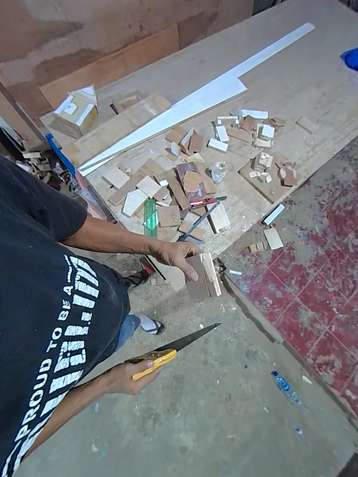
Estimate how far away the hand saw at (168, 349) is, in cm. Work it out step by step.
Edges: (127, 362), (220, 323)
Actual size: about 34.4 cm
Size in pixels = sqrt((220 - 127)^2 + (362 - 323)^2) = 101 px
Focal length: about 170 px
Distance from the camera = focal length * actual size / size in pixels = 170 * 34.4 / 101 = 57.9 cm
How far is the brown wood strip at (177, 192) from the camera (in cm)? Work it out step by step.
Edges: (167, 170), (186, 209)
Actual size: about 21.0 cm
Size in pixels = sqrt((186 - 167)^2 + (209 - 170)^2) = 43 px
Distance from the camera = focal length * actual size / size in pixels = 170 * 21.0 / 43 = 83.0 cm
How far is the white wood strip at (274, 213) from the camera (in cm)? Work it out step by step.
Edges: (283, 205), (264, 224)
Actual size: about 24.8 cm
Size in pixels = sqrt((283 - 264)^2 + (224 - 205)^2) = 27 px
Distance from the camera = focal length * actual size / size in pixels = 170 * 24.8 / 27 = 156.1 cm
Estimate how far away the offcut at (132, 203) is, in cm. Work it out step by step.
Edges: (142, 191), (122, 214)
Actual size: about 13.9 cm
Size in pixels = sqrt((142 - 122)^2 + (214 - 191)^2) = 30 px
Distance from the camera = focal length * actual size / size in pixels = 170 * 13.9 / 30 = 78.8 cm
